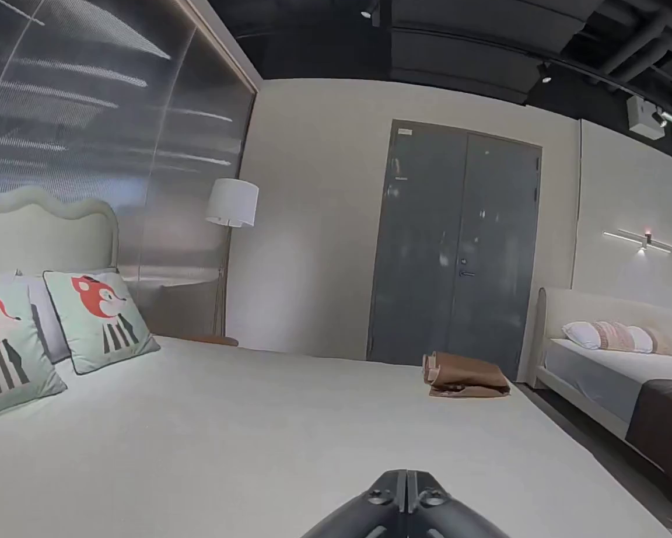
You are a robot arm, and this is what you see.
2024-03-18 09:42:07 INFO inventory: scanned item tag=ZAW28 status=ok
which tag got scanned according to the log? ZAW28
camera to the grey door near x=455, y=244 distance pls around 2.82 m
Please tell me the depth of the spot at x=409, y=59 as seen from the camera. around 2.58 m
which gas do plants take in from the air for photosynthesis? carbon dioxide
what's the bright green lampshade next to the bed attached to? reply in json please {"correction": "the lampshade is white, not bright green", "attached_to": "a thin lamp pole"}
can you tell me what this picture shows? a gripper reaches over a bed with a pale cover, with cushions on the left, a folded brown item near the far edge, and another bed off to the right.
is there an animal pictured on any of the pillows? yes, there is
